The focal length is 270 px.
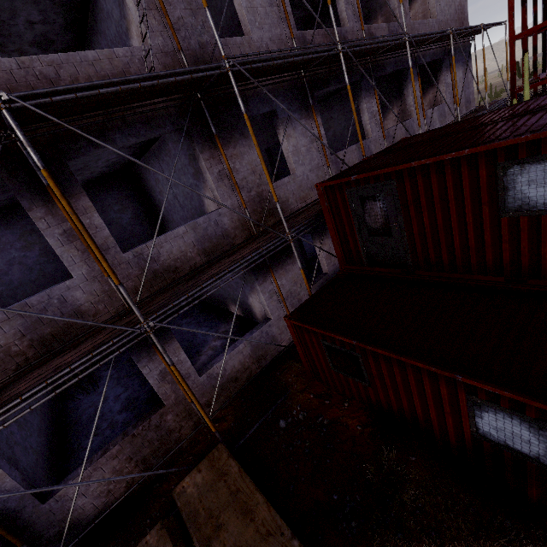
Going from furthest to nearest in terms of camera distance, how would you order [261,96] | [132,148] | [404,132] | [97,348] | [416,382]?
1. [404,132]
2. [132,148]
3. [261,96]
4. [97,348]
5. [416,382]

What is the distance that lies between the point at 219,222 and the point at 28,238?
9.30 m

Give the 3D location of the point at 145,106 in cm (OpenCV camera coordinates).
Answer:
(-291, -381, 624)

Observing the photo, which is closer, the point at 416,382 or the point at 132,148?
the point at 416,382

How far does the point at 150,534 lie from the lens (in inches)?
211

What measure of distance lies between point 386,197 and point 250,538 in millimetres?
6736

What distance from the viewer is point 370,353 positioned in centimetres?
517

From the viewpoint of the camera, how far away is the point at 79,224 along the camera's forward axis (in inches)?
175

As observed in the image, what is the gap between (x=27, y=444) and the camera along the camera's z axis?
25.2ft

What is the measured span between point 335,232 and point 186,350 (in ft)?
26.2

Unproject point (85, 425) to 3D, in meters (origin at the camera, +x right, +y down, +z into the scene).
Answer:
(-6.59, 5.30, 9.56)

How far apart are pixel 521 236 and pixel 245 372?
300 inches

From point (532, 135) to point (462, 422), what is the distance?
4437mm

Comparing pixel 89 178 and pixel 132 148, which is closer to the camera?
pixel 132 148

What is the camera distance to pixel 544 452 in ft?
11.7

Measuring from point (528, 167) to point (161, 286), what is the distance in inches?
298

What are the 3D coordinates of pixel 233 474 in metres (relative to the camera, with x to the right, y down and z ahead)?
(-0.77, 3.91, 5.32)

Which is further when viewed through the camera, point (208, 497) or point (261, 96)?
point (261, 96)

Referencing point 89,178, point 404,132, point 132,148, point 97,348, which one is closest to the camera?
point 97,348

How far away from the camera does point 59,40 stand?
9.25 meters

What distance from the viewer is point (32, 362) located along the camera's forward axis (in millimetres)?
5406

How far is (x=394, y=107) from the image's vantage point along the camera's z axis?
14.6m

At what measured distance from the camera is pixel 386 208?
244 inches
